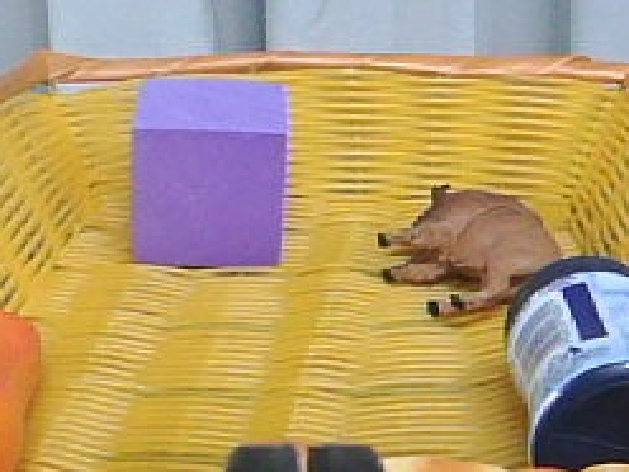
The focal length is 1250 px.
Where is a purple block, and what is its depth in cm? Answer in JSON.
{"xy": [211, 135], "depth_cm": 47.5}
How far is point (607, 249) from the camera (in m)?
0.484
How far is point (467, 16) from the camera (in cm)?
74.9
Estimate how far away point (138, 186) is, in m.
0.484
